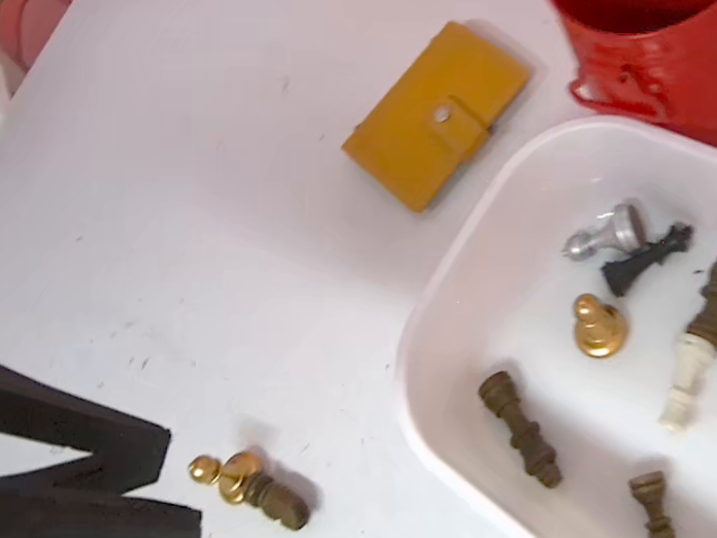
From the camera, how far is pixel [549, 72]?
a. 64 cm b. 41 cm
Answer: b
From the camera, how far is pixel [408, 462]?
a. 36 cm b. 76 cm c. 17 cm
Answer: a
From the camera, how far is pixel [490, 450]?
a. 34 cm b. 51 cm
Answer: a
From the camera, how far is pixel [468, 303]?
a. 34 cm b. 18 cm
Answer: a
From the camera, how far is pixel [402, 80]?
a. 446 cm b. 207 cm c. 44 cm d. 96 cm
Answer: c
